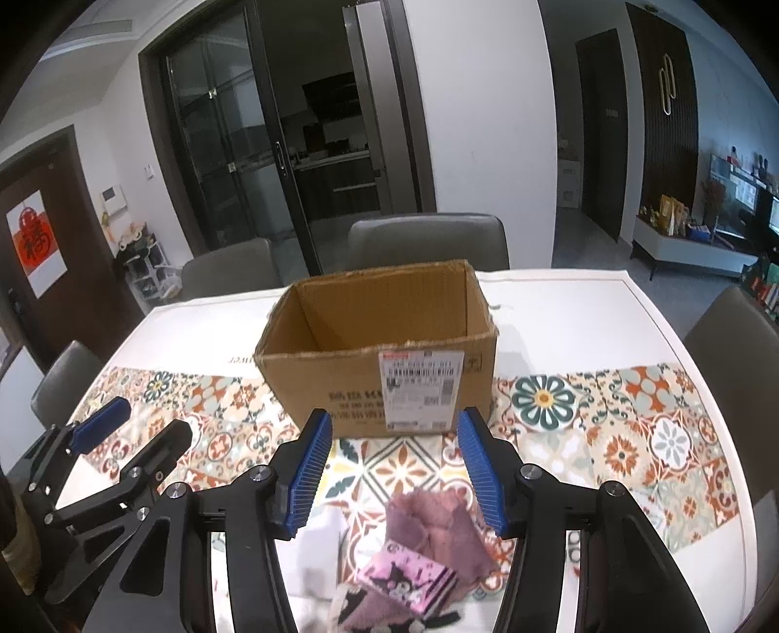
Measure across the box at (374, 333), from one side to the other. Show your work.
Real size ≈ 20.2 cm
Edges: (369, 270), (384, 436)
Size in the image = √((384 − 369)² + (436 − 270)²) = 167 px
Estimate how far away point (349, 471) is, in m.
0.33
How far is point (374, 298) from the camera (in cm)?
38.7
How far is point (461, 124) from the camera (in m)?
1.02
